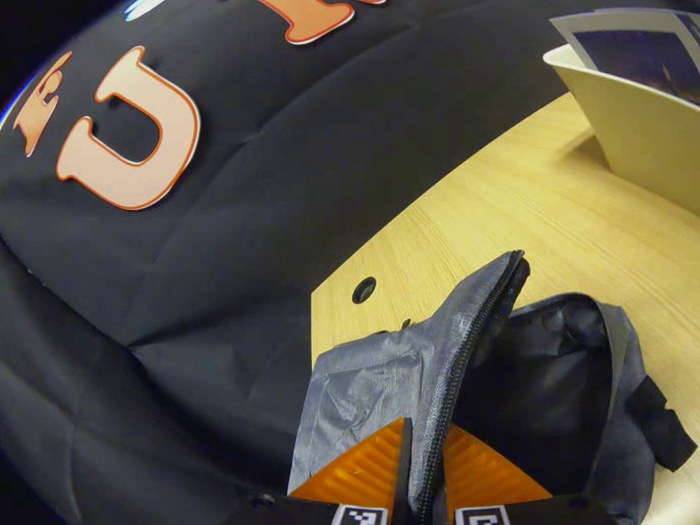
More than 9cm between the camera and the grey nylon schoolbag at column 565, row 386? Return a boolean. true
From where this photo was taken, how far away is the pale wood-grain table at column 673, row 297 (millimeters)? Seen from the camera, the pale wood-grain table at column 673, row 297 lies at a depth of 157mm.
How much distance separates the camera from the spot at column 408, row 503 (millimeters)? From where the picture was taken, the spot at column 408, row 503 is about 64mm away.
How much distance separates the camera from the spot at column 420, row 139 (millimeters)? Seen from the camera, the spot at column 420, row 139 lies at a depth of 537mm.
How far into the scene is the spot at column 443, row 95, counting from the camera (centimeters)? The camera sees the spot at column 443, row 95 at a depth of 48.4cm.
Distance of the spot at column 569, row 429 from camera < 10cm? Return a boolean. false
